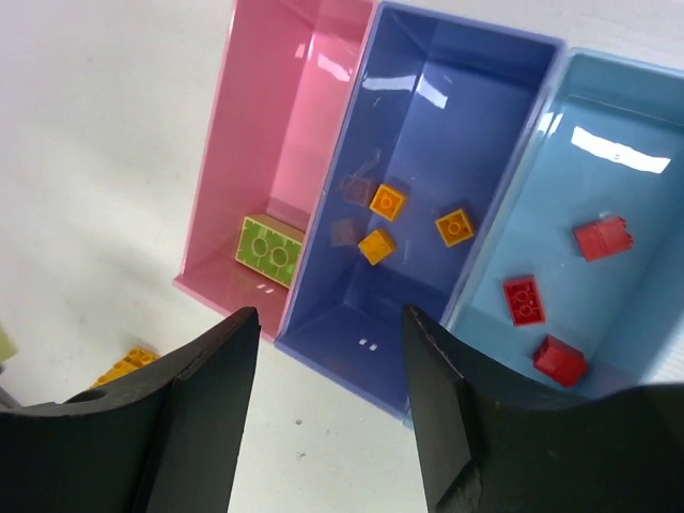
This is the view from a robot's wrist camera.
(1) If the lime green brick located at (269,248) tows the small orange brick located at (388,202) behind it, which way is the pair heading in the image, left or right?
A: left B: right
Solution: A: left
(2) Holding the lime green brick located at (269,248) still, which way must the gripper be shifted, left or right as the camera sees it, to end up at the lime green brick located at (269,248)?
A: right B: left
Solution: B: left
